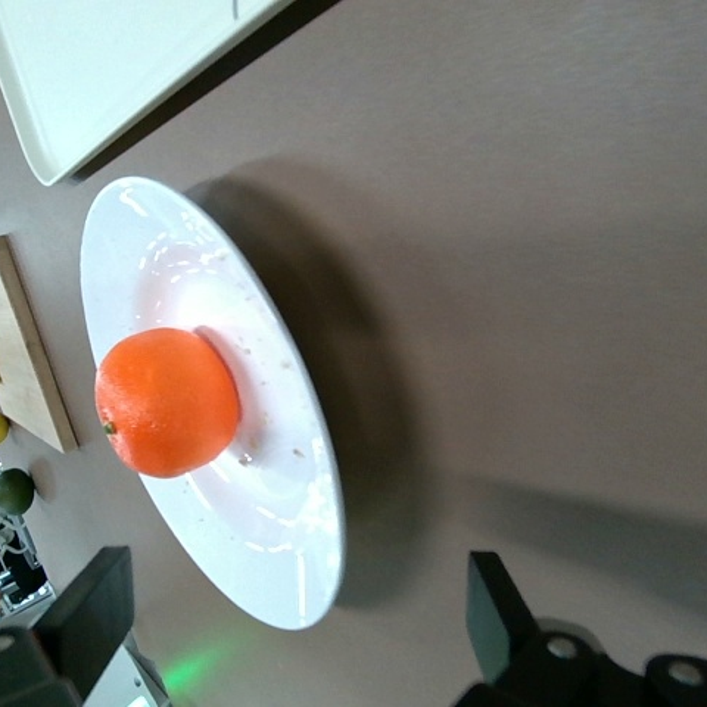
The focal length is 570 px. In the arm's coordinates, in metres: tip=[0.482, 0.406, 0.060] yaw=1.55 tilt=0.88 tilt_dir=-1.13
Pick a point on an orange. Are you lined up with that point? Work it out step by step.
Orange: pixel (167, 394)
Spot straight below the gripper: (437, 471)
Offset right in the image ≈ -0.115 m
Offset up in the image ≈ 0.001 m
Image right, in the arm's axes = (cos(yaw), sin(yaw)) = (cos(1.55), sin(1.55)) = (0.021, 1.000)
Image up, in the arm's axes = (-sin(yaw), cos(yaw)) = (-1.000, 0.021)
Move = offset right × image right + offset up × image up = -0.115 × (0.021, 1.000) + 0.001 × (-1.000, 0.021) = (-0.003, -0.115) m
Goal = tip + move = (0.482, 0.406) + (-0.003, -0.115) = (0.479, 0.291) m
Distance to move = √((-0.003)² + (-0.115)²) = 0.115 m
Lined up (within 0.02 m)? 0.115 ≥ 0.02, so no
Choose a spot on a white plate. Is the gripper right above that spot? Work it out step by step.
White plate: pixel (255, 516)
Spot straight below the gripper: (437, 471)
Offset right in the image ≈ -0.104 m
Offset up in the image ≈ -0.082 m
Image right, in the arm's axes = (cos(yaw), sin(yaw)) = (cos(1.55), sin(1.55)) = (0.021, 1.000)
Image up, in the arm's axes = (-sin(yaw), cos(yaw)) = (-1.000, 0.021)
Move = offset right × image right + offset up × image up = -0.104 × (0.021, 1.000) + (-0.082) × (-1.000, 0.021) = (0.080, -0.106) m
Goal = tip + move = (0.482, 0.406) + (0.080, -0.106) = (0.562, 0.300) m
Distance to move = √(0.080² + (-0.106)²) = 0.133 m
Lined up (within 0.02 m)? 0.133 ≥ 0.02, so no
